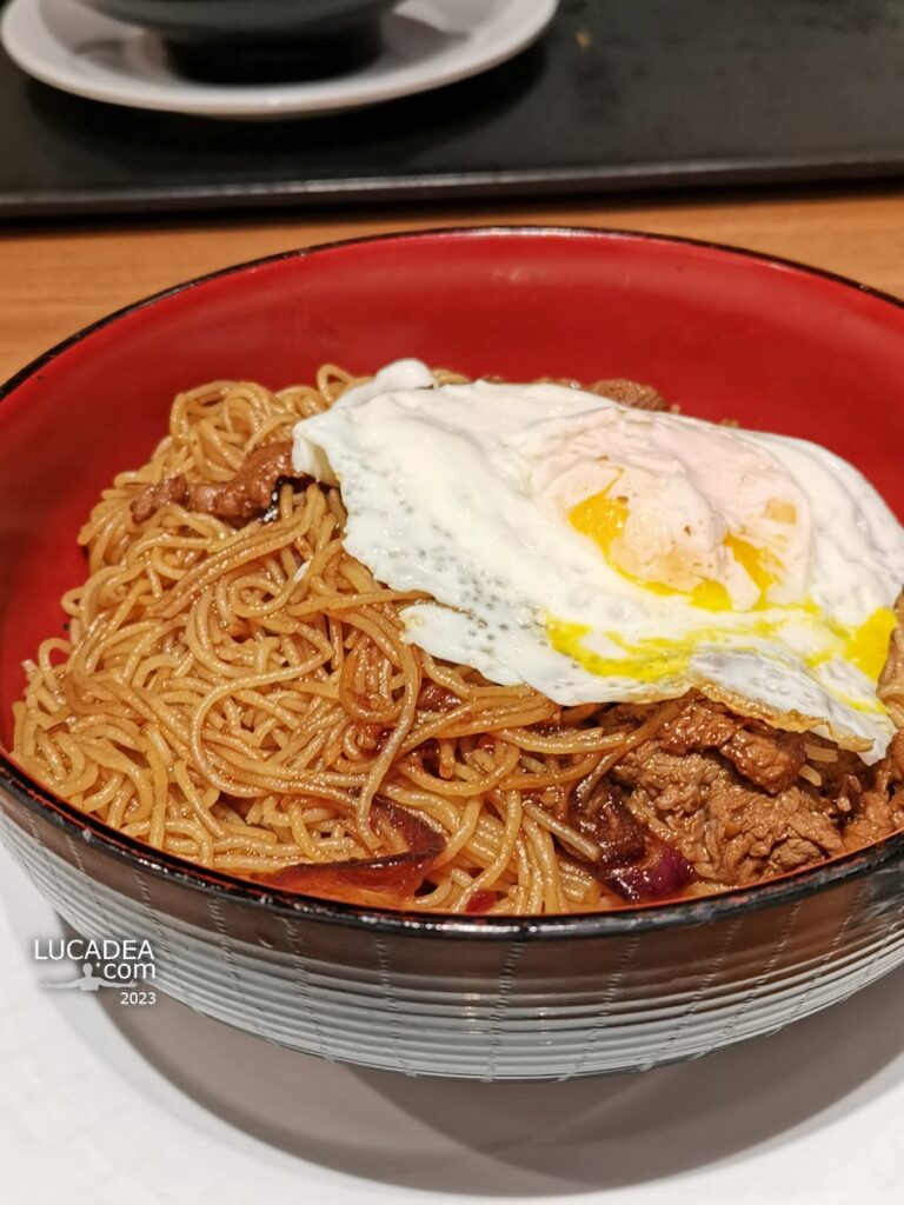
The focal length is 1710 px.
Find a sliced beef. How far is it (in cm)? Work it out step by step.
Pixel: (725, 814)
Edges: (612, 773), (839, 851)
Size in pixels = sqrt((839 - 612)**2 + (851 - 773)**2) = 240 px
Physical size ~ 4.4 cm
Depth = focal length * physical size / size in pixels = 1710 * 4.4 / 240 = 31.4 cm
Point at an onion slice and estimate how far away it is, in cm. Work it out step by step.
Pixel: (371, 870)
Edges: (267, 885), (444, 839)
Size in pixels = sqrt((444 - 267)**2 + (885 - 839)**2) = 183 px
Physical size ~ 3.1 cm
Depth = focal length * physical size / size in pixels = 1710 * 3.1 / 183 = 29.0 cm
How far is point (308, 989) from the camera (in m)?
0.261
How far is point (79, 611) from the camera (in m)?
0.359
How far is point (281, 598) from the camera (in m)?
0.342
